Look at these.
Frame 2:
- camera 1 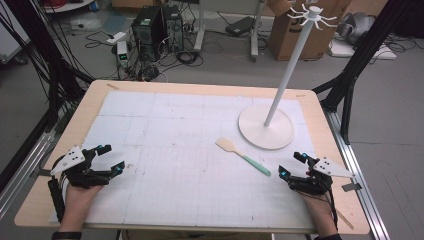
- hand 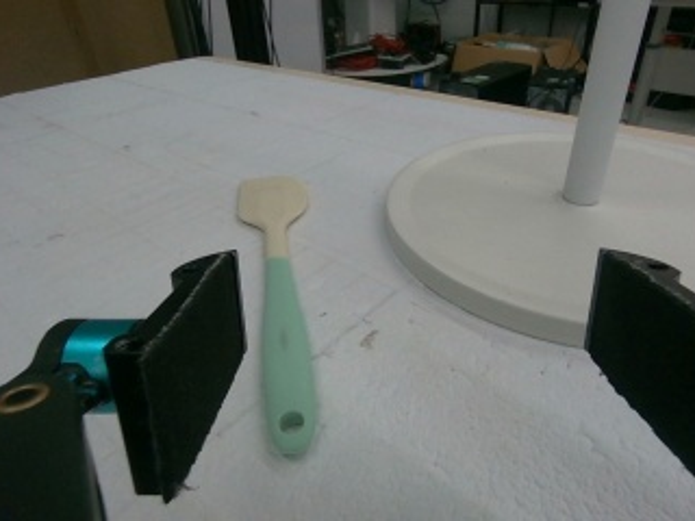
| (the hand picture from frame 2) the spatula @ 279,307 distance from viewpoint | 20.1 cm |
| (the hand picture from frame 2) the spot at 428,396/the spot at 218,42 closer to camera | The spot at 428,396 |
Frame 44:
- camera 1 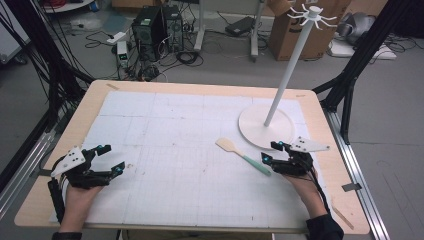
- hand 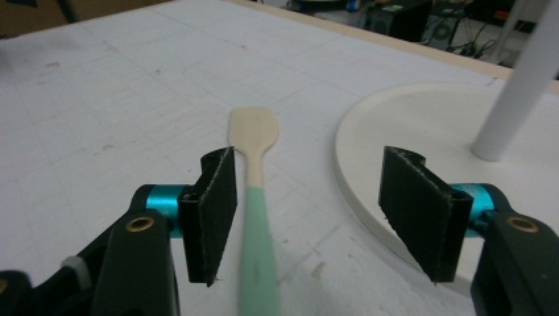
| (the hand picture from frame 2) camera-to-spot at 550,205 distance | 24.2 cm |
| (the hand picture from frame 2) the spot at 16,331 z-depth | 20.4 cm |
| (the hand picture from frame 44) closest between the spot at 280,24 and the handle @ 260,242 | The handle @ 260,242 |
